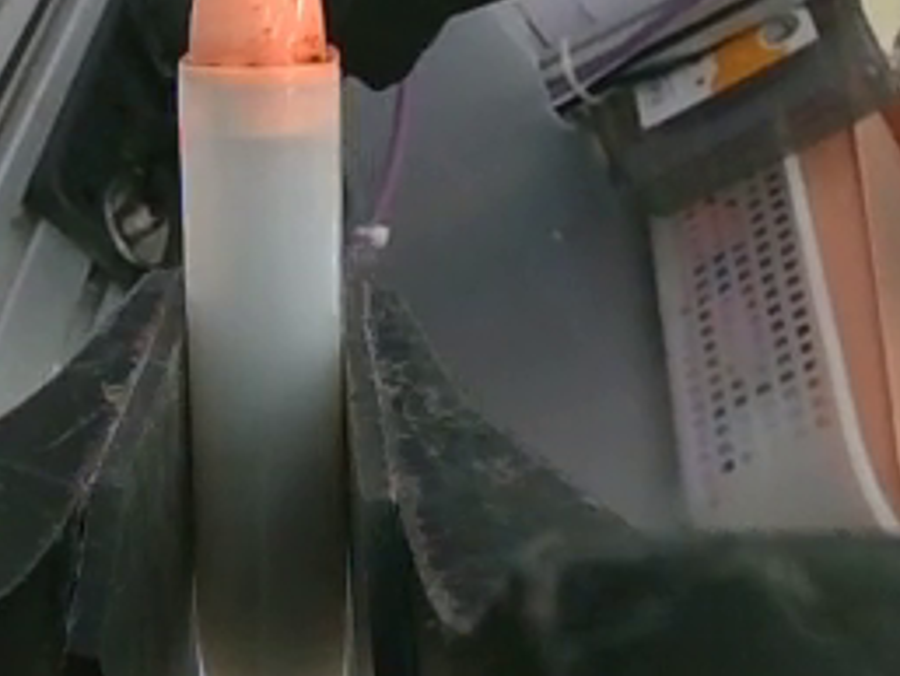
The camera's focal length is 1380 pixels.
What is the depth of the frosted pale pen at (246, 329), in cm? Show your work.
Real size ≈ 1.3 cm
Opposite edges: (190, 332), (341, 326)
Apparent size = √((341 - 190)² + (332 - 326)²) = 151 px
Distance = focal length · real size / apparent size = 1380 · 1.3 / 151 = 11.9 cm
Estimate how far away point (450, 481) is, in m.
0.088
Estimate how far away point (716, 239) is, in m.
0.765
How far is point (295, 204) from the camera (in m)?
0.119
